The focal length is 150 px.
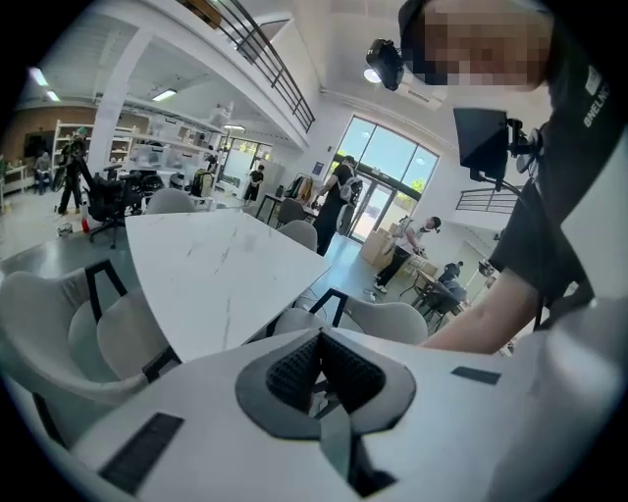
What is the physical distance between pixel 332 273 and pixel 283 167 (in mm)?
4092

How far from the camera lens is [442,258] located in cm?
388.5

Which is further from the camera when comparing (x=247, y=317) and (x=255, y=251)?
(x=255, y=251)

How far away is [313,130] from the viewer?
4.029m

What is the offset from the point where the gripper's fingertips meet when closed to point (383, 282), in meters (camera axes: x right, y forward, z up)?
(1.221, 2.426, -0.484)

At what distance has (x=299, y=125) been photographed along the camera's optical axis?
134.09 inches

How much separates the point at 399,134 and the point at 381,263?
4270 millimetres

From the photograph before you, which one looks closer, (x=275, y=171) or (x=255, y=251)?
(x=255, y=251)

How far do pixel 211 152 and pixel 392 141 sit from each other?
197.98 inches

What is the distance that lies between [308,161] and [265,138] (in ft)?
5.614

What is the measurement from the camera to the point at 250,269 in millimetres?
445

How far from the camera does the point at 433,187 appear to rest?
3.700m

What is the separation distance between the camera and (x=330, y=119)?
3.804 meters

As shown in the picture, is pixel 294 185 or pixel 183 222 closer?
pixel 183 222

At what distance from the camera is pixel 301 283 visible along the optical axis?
1.597 ft

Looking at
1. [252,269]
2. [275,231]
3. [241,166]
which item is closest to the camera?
[252,269]

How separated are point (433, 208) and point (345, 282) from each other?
158.42 inches

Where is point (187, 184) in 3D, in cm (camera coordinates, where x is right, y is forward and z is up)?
(-195.5, 172.9, 105.5)

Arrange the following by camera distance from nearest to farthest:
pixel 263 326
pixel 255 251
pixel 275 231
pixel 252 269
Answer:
pixel 263 326 → pixel 252 269 → pixel 255 251 → pixel 275 231

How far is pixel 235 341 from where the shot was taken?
230 millimetres

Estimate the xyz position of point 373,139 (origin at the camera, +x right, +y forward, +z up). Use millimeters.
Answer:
(1866, 3922, 3694)

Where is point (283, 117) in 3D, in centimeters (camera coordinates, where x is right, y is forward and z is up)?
(-77.7, 274.9, 326.3)

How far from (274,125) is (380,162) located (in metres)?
3.346

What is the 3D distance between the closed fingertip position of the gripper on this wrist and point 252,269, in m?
0.399

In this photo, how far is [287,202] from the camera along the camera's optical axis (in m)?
2.133

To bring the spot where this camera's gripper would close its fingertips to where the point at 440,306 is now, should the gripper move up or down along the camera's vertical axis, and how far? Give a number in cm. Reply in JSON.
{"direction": "down", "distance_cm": 76.8}

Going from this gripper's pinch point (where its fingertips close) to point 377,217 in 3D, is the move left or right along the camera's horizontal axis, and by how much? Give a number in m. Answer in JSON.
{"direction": "right", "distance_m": 2.052}
